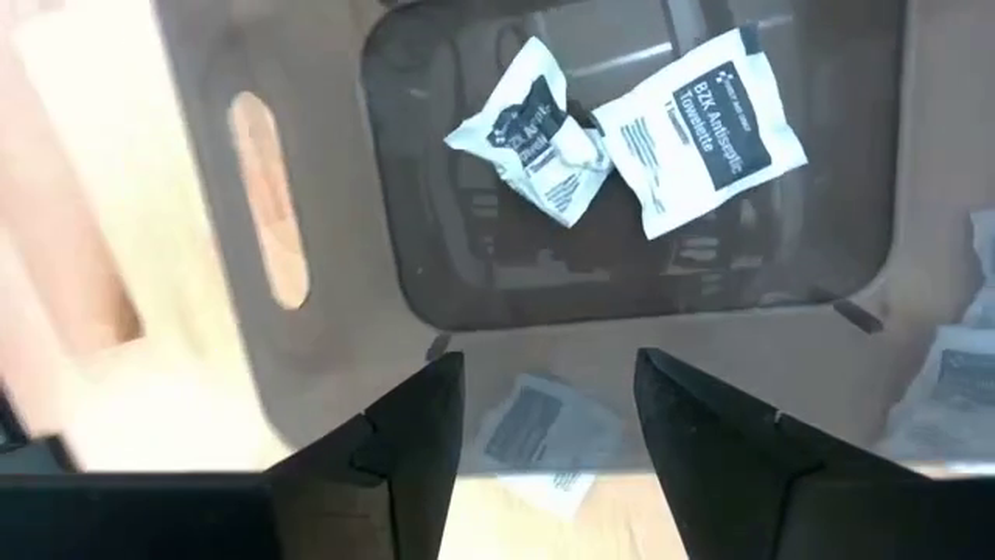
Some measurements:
Q1. Find: distance between gripper tips and the packet located at (x=703, y=142). (Unit: cm)
A1. The packet located at (x=703, y=142) is 9.8 centimeters away.

